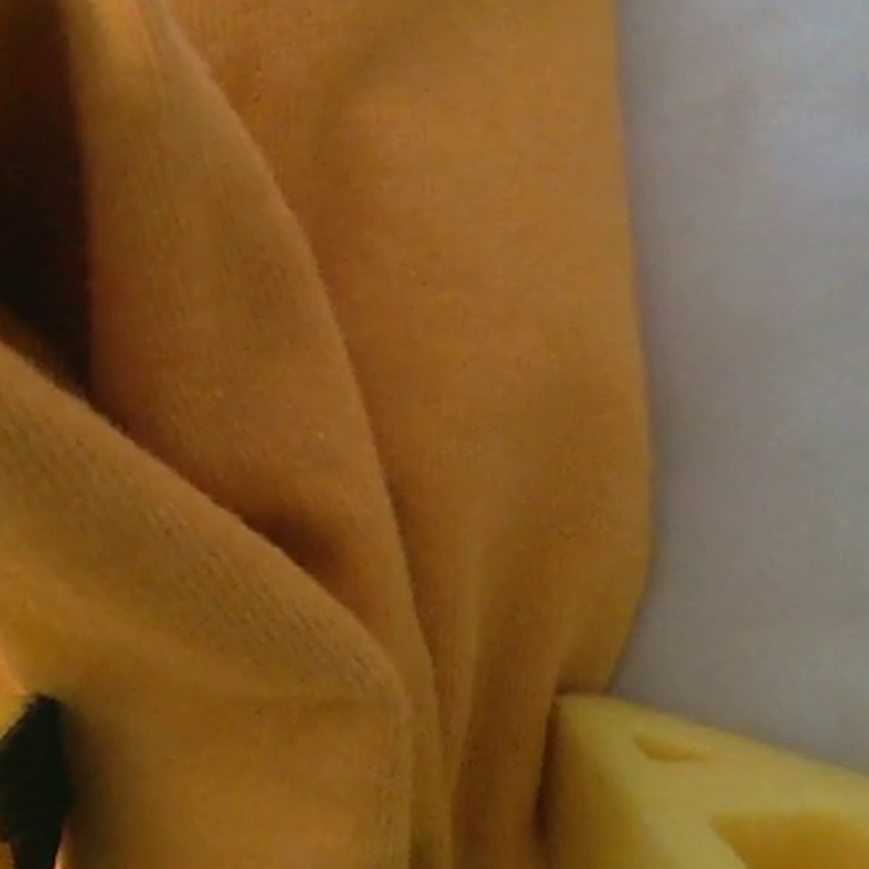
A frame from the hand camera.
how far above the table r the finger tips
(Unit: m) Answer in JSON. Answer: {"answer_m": 0.018}
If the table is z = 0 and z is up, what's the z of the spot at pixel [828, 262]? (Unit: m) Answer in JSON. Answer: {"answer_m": 0.000}
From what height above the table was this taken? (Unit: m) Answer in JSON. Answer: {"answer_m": 0.088}
